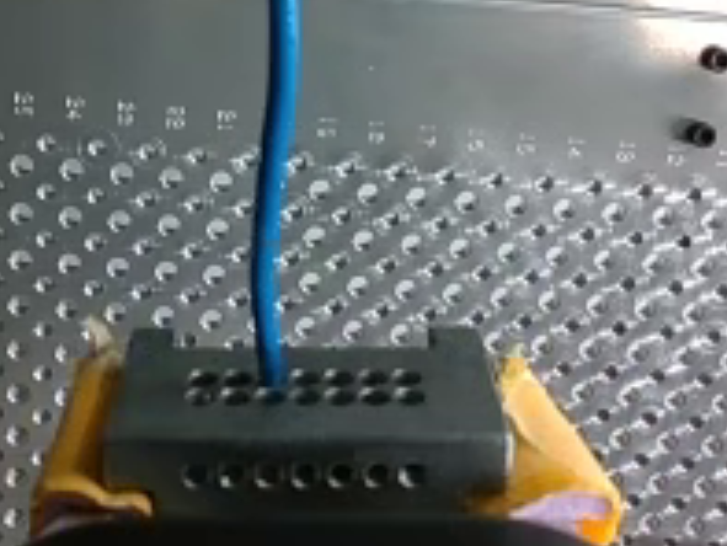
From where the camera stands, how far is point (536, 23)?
0.432 metres

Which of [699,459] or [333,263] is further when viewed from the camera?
[699,459]

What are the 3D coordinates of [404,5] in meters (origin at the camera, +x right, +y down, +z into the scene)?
(0.016, -0.103, 0.426)

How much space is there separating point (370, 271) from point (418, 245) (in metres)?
0.023

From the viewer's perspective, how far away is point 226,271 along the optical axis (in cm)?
45.6

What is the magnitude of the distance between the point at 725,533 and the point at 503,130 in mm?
213

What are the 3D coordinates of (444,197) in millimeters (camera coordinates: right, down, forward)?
(33, -31, 452)

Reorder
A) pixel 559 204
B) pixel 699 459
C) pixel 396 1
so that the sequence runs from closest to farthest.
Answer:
pixel 396 1 < pixel 559 204 < pixel 699 459

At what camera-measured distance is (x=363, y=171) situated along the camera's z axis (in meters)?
0.446

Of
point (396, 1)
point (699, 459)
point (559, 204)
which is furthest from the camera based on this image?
point (699, 459)

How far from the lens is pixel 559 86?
0.441m

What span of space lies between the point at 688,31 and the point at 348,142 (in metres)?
0.137

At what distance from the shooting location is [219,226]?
45.1cm

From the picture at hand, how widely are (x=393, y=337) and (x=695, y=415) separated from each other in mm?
136

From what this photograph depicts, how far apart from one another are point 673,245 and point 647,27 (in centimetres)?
9.0

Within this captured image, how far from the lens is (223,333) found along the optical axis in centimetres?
46.5

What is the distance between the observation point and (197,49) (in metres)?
0.425

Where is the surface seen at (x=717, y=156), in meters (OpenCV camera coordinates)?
(0.141, -0.047, 0.455)

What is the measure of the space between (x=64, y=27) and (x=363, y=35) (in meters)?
0.115

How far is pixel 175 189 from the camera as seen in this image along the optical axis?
443 mm

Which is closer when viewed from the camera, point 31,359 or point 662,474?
point 31,359

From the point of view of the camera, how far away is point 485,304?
0.469 meters

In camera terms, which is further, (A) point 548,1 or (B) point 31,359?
(B) point 31,359
